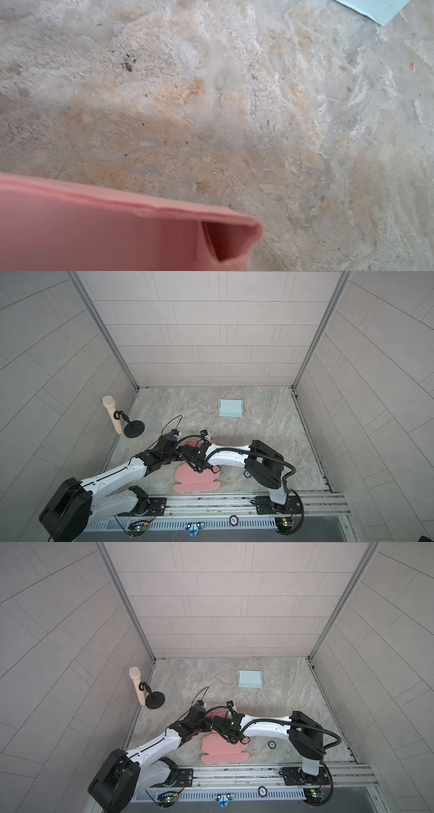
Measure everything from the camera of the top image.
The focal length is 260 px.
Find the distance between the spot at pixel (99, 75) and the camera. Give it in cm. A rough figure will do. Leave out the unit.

16

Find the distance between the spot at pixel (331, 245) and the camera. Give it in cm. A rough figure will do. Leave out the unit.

19

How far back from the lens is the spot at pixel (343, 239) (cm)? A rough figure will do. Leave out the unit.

19

